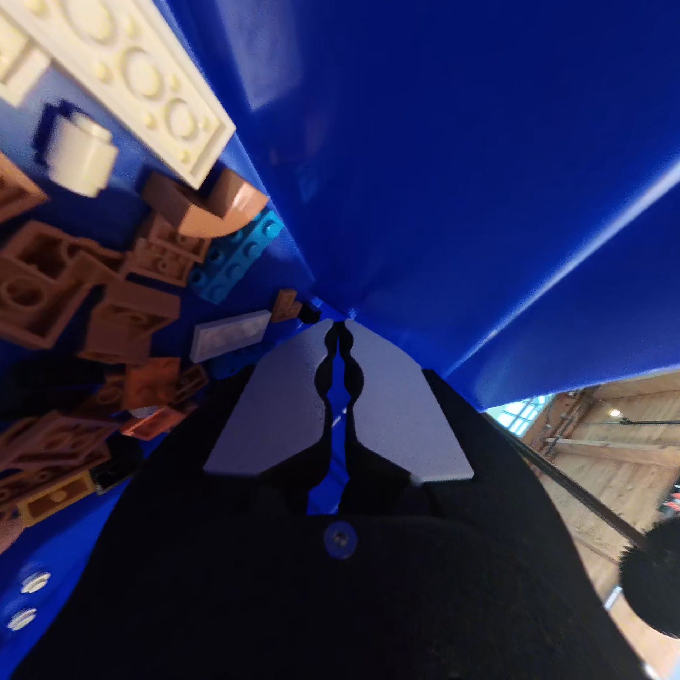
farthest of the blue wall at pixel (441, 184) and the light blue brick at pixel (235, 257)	light blue brick
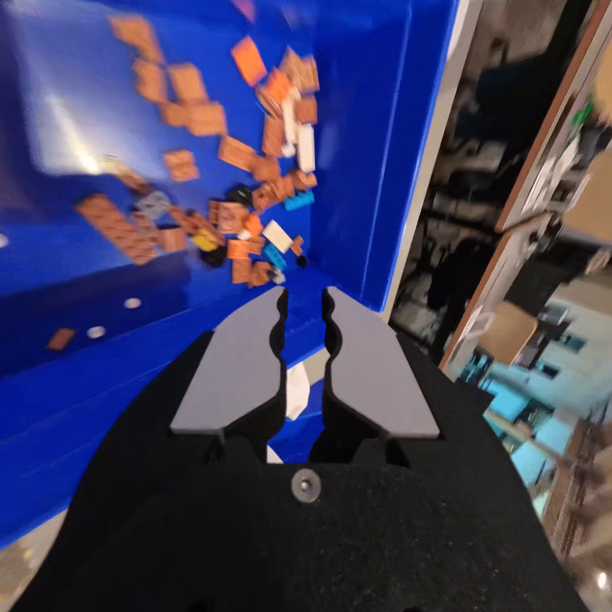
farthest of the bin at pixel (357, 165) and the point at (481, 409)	point at (481, 409)
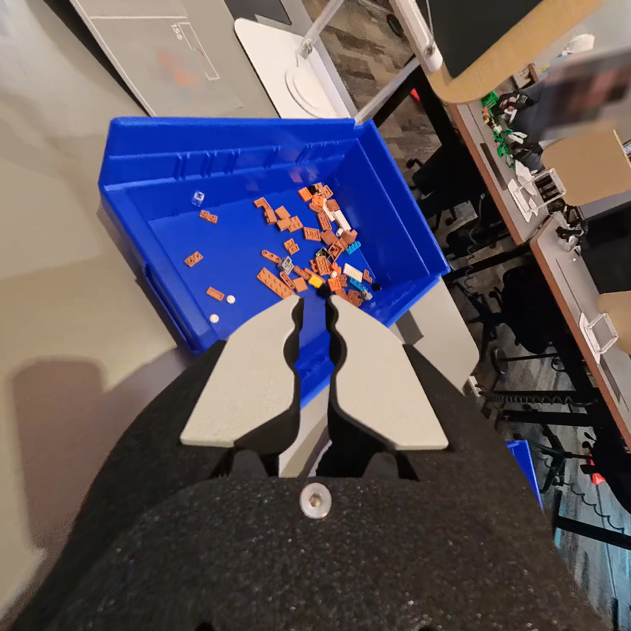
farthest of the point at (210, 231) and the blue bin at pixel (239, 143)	point at (210, 231)
